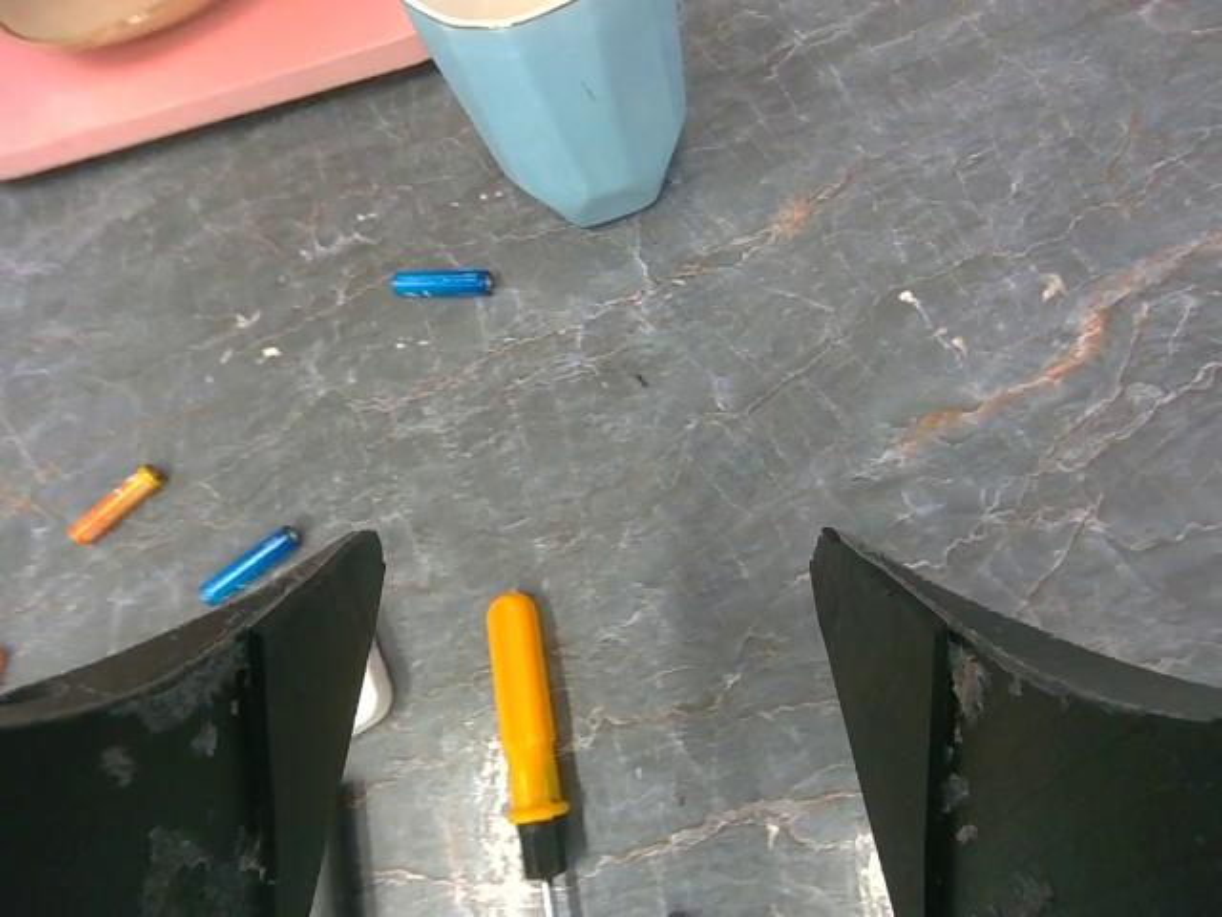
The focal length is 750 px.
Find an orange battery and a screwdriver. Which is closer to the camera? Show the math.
Orange battery: at (134, 491), depth ~ 31.2 cm
Screwdriver: at (516, 635), depth ~ 24.8 cm
Comparison: 24.8 < 31.2
Answer: screwdriver
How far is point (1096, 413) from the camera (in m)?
0.24
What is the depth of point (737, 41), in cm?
32.6
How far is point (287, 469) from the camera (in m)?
0.31
